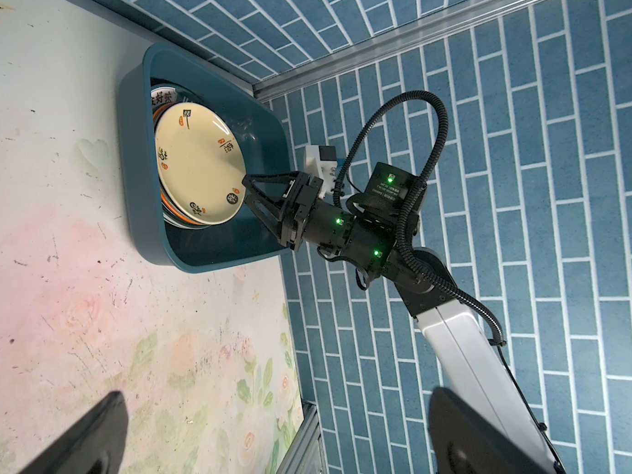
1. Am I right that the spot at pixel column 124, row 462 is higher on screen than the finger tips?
no
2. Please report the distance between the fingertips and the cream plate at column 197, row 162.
368 millimetres
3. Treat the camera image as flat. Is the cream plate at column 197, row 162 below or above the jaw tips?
above
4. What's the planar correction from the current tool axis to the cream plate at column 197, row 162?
112 millimetres left; 38 millimetres down
